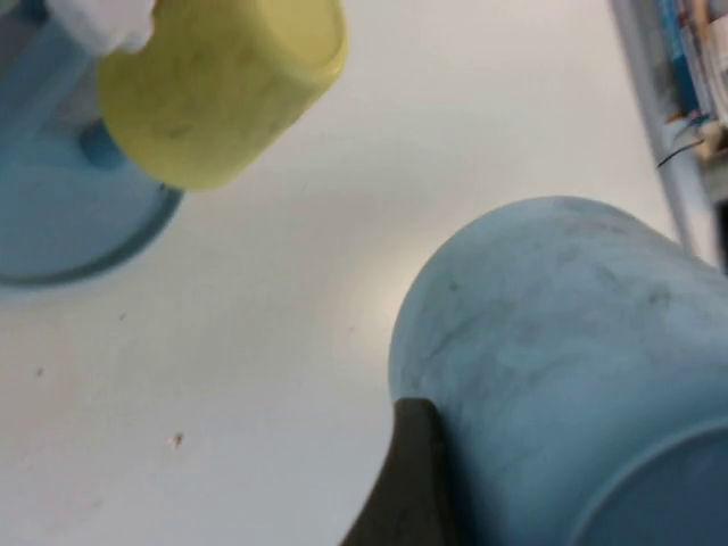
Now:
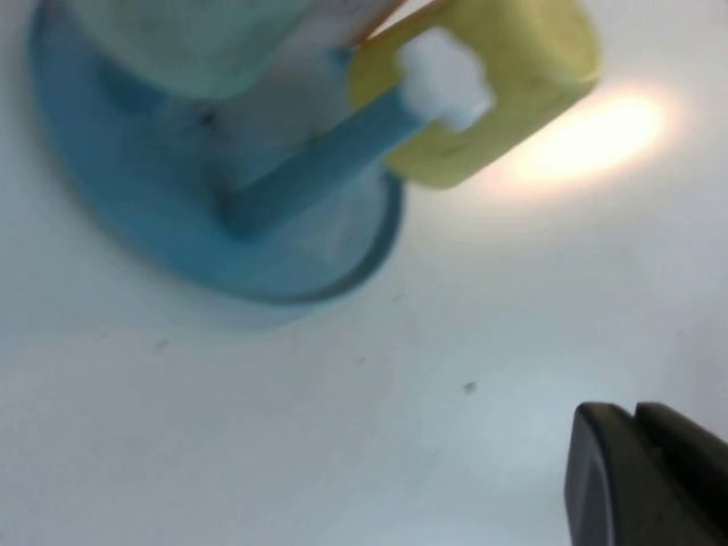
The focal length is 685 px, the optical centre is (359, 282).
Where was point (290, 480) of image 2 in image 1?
out of view
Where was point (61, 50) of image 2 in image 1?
out of view
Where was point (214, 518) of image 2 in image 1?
out of view
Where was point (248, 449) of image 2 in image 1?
out of view
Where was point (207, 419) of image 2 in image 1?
out of view
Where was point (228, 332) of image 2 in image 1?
out of view
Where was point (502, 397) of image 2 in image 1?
[265, 453]
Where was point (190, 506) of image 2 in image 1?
out of view
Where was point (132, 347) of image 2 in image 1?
out of view
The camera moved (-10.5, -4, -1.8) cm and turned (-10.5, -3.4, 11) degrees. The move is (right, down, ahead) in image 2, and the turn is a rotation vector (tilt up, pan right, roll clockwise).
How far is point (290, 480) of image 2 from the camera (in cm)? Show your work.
Match in image 1: out of view, so can't triangulate
Depth ≈ 31.3 cm
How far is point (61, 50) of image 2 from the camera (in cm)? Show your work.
Match in image 1: out of view, so can't triangulate
Depth ≈ 30.0 cm
